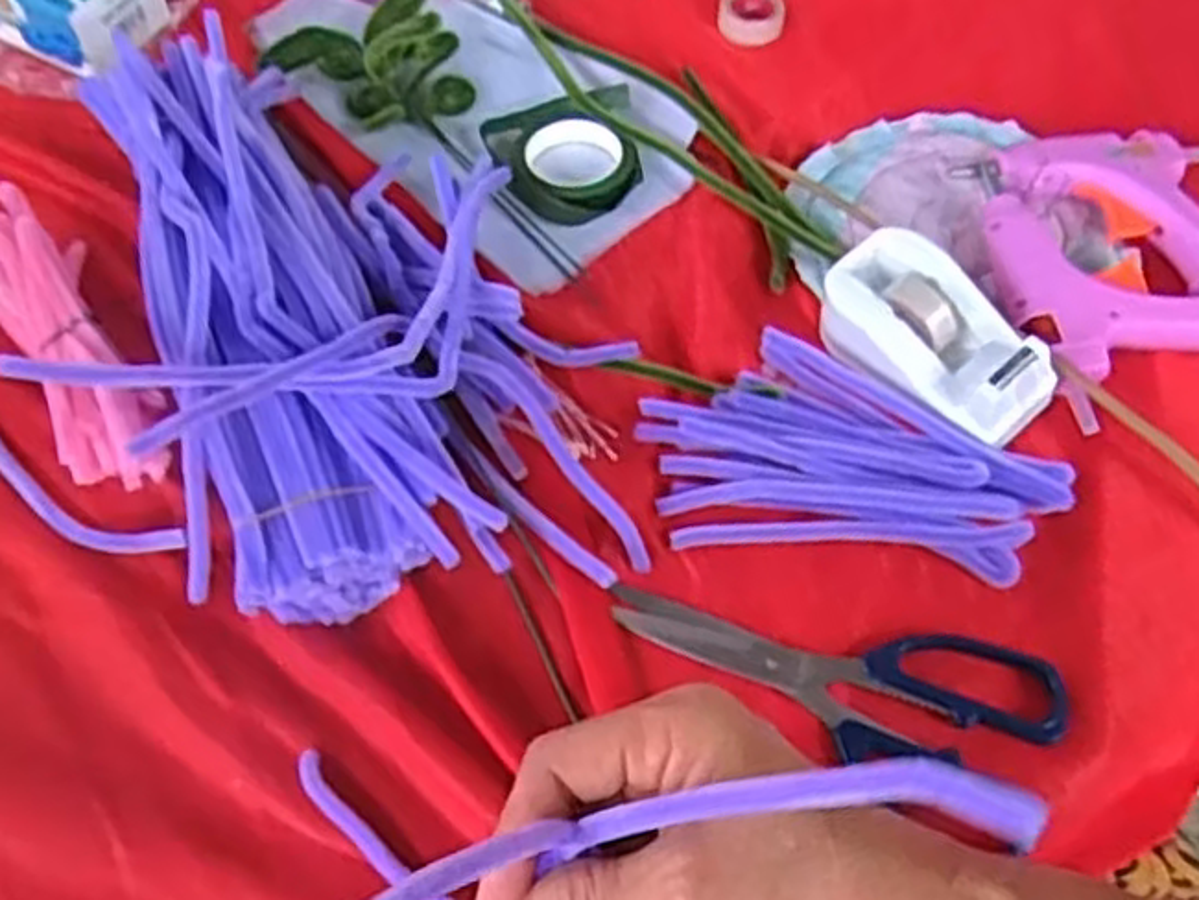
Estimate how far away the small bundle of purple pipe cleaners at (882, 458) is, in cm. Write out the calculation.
Edges: (635, 428), (1076, 480)
Real size ≈ 18.4 cm
Size in the image = √((1076 − 635)² + (480 − 428)²) = 444 px
Focal length ≈ 1170 px
Distance from the camera = focal length × real size / size in the image = 1170 × 18.4 / 444 = 48.5 cm
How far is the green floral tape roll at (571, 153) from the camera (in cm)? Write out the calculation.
Edges: (480, 137), (628, 90)
Real size ≈ 7.6 cm
Size in the image = √((628 − 480)² + (137 − 90)²) = 155 px
Distance from the camera = focal length × real size / size in the image = 1170 × 7.6 / 155 = 57.4 cm
